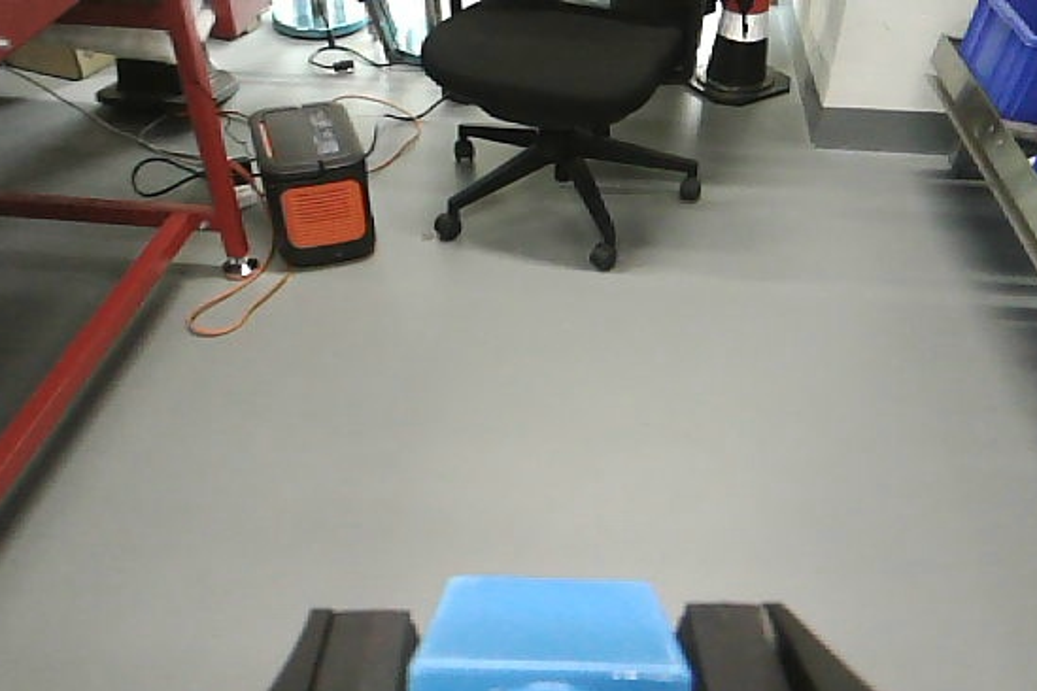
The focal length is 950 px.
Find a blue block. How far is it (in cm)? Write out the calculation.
Location: (544, 652)
Edge pixels: (411, 666), (689, 689)
Size in pixels = √((689 − 411)² + (689 − 666)²) = 279 px
Physical size ≈ 3.0 cm
Depth = focal length × physical size / size in pixels = 950 × 3.0 / 279 = 10.2 cm
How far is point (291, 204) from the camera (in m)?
1.963
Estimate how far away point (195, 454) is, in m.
1.665
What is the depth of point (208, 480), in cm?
162.0
